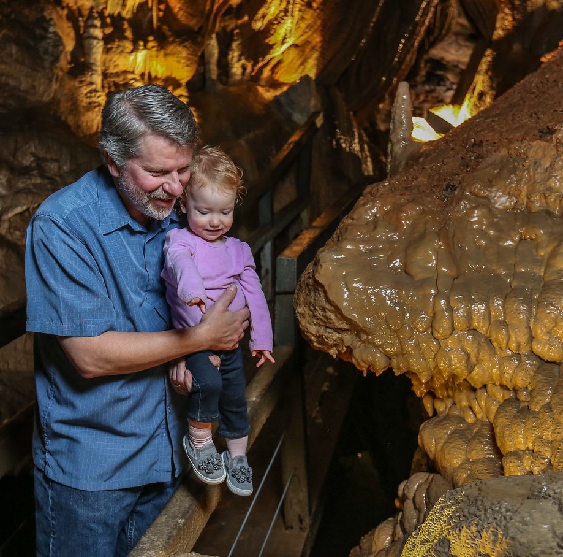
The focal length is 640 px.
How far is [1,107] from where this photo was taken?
462cm

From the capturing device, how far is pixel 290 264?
10.0ft

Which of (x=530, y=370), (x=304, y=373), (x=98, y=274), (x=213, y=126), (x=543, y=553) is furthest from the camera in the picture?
(x=213, y=126)

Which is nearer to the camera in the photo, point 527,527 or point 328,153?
point 527,527

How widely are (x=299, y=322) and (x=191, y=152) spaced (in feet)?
3.07

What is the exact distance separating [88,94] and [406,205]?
364cm

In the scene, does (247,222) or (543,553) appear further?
(247,222)

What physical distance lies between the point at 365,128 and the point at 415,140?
528 cm

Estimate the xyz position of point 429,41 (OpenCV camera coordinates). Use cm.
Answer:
(189, -303, 814)

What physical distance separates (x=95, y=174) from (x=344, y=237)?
3.25ft

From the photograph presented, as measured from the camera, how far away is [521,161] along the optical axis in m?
2.38

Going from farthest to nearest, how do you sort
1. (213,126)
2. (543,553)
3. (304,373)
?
(213,126), (304,373), (543,553)

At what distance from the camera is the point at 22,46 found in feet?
15.1

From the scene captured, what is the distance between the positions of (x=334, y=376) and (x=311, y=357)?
33 centimetres

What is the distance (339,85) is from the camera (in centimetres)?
760

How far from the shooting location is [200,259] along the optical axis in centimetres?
188

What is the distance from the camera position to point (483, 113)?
301cm

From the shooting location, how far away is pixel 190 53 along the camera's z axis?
6.11 metres

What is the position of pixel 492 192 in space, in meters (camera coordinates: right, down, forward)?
(0.78, -0.32, 2.36)

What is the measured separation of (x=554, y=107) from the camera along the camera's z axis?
2598 mm

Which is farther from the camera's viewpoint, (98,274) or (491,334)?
(491,334)

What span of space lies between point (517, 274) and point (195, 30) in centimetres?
480

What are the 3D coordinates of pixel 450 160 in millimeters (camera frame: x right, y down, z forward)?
(703, -490, 2643)
